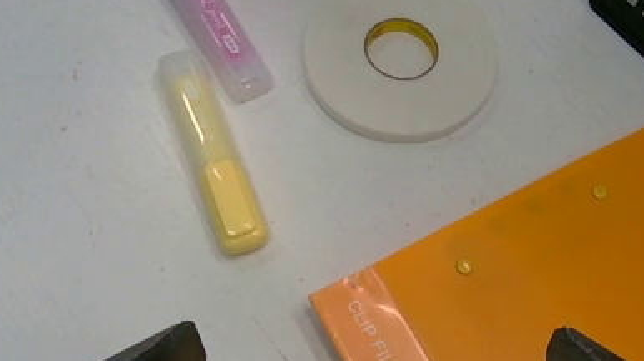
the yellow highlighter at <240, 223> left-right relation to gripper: left
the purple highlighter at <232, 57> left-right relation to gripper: left
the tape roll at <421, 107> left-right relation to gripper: right
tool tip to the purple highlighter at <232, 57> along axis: 9 inches
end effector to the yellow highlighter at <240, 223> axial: 5 inches
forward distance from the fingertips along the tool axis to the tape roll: 8 inches
